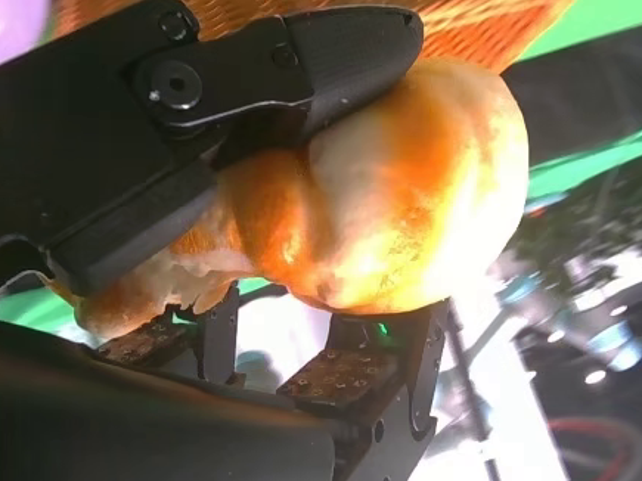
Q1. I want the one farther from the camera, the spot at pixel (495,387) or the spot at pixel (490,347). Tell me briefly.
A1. The more distant is the spot at pixel (495,387).

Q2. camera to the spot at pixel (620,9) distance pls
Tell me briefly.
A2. Estimated at 0.617 meters.

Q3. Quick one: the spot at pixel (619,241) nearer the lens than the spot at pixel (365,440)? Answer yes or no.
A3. No

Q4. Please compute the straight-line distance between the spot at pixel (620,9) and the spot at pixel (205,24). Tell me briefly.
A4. Around 0.542 meters.

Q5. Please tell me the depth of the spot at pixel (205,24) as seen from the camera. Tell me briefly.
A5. I'd estimate 0.254 meters.

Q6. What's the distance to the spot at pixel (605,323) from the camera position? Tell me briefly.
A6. Estimated at 1.192 meters.

